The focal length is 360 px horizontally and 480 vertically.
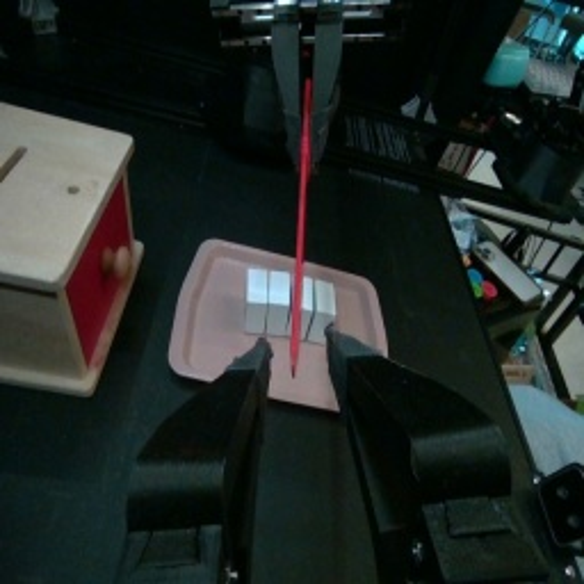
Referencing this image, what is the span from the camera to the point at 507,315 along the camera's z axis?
84.0cm

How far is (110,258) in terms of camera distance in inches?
12.54

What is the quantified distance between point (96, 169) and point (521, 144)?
746mm

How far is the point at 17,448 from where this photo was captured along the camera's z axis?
0.923 ft

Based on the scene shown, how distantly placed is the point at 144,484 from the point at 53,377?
292 mm

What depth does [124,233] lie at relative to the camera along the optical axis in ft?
1.175

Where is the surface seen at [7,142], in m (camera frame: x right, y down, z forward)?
(-0.237, -0.095, 0.295)

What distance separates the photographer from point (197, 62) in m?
0.711

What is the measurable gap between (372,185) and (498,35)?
40.1cm

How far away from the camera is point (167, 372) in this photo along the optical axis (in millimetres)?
342

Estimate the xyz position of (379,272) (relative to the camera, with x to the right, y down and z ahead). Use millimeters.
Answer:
(119, -23, 494)

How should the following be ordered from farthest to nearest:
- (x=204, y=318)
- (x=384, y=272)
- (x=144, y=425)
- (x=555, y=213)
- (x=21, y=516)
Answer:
(x=555, y=213)
(x=384, y=272)
(x=204, y=318)
(x=144, y=425)
(x=21, y=516)

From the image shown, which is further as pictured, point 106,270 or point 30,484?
point 106,270

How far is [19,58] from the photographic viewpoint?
583 millimetres

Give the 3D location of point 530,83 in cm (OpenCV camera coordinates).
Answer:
(58.2, -38.9, 86.9)

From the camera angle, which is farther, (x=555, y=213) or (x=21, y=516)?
(x=555, y=213)

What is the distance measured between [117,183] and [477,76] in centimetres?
77.5

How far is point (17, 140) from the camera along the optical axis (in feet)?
0.979

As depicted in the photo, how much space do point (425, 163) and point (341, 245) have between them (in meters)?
0.342

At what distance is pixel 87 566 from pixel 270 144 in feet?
1.516

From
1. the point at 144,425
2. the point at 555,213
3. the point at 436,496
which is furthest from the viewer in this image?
the point at 555,213

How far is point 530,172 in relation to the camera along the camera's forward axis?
2.206ft

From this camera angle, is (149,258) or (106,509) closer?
(106,509)
